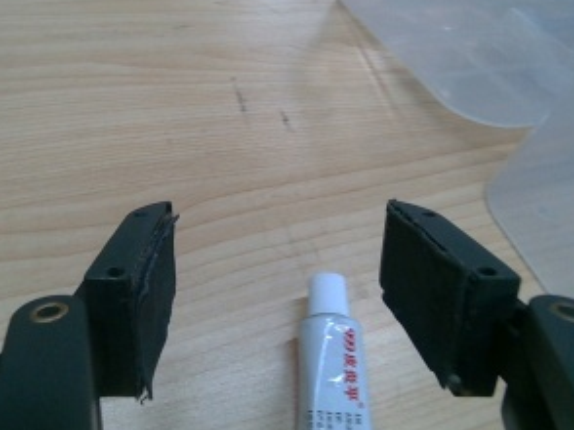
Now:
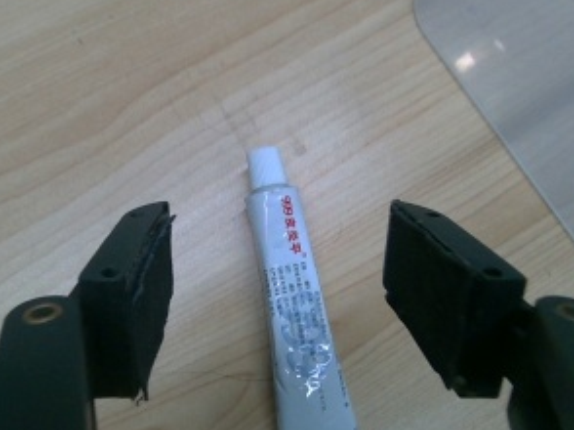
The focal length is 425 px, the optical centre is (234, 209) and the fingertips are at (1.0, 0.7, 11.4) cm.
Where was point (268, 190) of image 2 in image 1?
[331, 317]
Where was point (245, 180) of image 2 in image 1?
[300, 307]
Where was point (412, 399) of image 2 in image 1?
out of view
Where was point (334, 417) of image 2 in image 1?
out of view
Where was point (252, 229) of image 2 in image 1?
[302, 359]
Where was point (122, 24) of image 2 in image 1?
[211, 138]
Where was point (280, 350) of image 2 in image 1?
out of view
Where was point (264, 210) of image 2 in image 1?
[322, 338]
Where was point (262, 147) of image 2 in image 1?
[329, 273]
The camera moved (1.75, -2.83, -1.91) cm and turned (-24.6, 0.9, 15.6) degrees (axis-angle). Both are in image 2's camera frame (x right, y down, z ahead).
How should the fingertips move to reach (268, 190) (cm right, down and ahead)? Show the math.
Same point in image 1: (331, 317)
Lens distortion: small
Corrected for the turn = (331, 317) rotated by (24.6, -0.9, -15.6) degrees = (324, 104)
Shift in y = 104 - 190 = -86 px
Pixels from centre = 104 - 209 = -105 px
Depth = (focal length × move down - pixels from centre × move ahead) / shift = (425 × (-2.83) - (-105) × (-1.91)) / (-86) = (-1202.75 - 200.55) / (-86) = -1403.3 / (-86) = 16.3 cm
Right of the camera = (x - centre x) × depth / focal length = (268 - 234) × 16.3 / 425 = 1.3 cm
Down from the camera = (y - centre y) × depth / focal length = (190 - 209) × 16.3 / 425 = -0.7 cm
Offset = (right, down, depth) - fingertips = (1.3, -0.7, 16.3) - (1.0, 0.7, 11.4) = (0.3, -1.4, 4.9) cm
Between the fingers? no
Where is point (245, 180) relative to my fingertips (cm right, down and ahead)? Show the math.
Same point in image 1: (300, 307)
Lens distortion: small
Corrected for the turn = (300, 307) rotated by (24.6, -0.9, -15.6) degrees = (292, 103)
Shift in y = 103 - 180 = -77 px
Pixels from centre = 103 - 209 = -106 px
Depth = (focal length × move down - pixels from centre × move ahead) / shift = (425 × (-2.83) - (-106) × (-1.91)) / (-77) = (-1202.75 - 202.46) / (-77) = -1405.21 / (-77) = 18.2 cm
Right of the camera = (x - centre x) × depth / focal length = (245 - 234) × 18.2 / 425 = 0.5 cm
Down from the camera = (y - centre y) × depth / focal length = (180 - 209) × 18.2 / 425 = -1.2 cm
Offset = (right, down, depth) - fingertips = (0.5, -1.2, 18.2) - (1.0, 0.7, 11.4) = (-0.5, -1.9, 6.8) cm
Between the fingers? no
